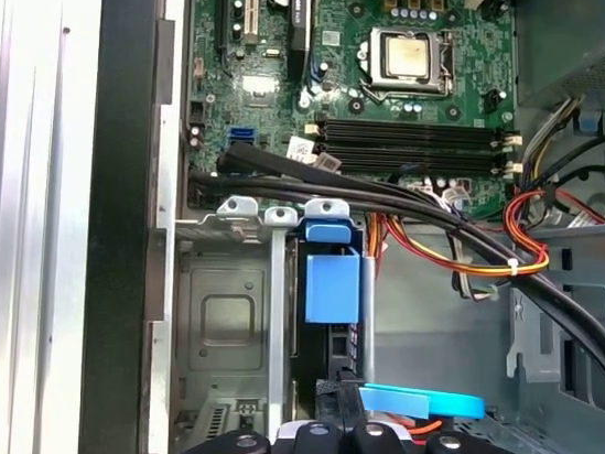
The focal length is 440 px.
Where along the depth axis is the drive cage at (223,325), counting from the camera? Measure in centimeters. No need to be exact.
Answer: 31 centimeters
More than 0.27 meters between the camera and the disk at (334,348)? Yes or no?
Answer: no
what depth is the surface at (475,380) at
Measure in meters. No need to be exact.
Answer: 0.33 meters
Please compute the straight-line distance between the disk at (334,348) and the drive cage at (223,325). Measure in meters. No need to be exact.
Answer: 0.16 meters
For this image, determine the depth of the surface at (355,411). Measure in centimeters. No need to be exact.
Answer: 13 centimeters
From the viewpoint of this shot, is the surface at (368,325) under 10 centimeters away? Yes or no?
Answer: no
